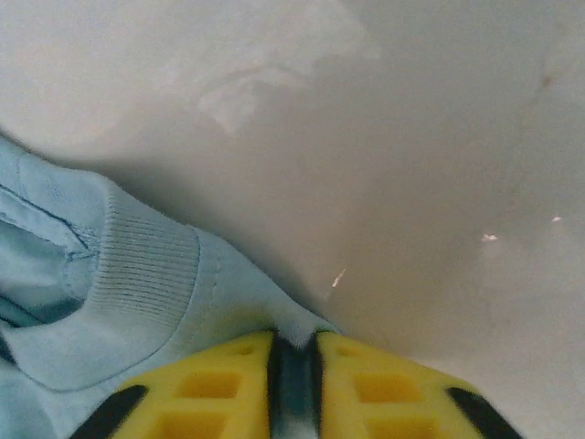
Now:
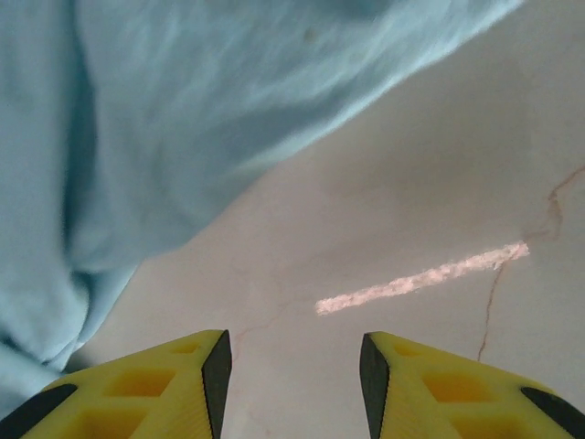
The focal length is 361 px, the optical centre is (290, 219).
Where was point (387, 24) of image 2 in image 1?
out of view
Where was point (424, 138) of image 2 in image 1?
out of view
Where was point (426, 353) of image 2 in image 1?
on the gripper
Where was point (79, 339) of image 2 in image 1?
hidden
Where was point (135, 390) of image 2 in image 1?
on the gripper
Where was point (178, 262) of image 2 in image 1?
hidden
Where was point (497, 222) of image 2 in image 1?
out of view
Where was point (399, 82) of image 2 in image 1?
out of view
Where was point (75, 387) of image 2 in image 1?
on the gripper
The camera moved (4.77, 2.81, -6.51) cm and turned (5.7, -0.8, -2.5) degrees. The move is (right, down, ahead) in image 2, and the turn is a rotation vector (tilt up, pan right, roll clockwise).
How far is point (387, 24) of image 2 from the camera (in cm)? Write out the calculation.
Same point in image 1: out of view, so can't triangulate
Depth by eye ≈ 9.2 cm
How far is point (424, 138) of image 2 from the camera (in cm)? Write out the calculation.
Same point in image 1: out of view, so can't triangulate
Depth by eye ≈ 10.2 cm
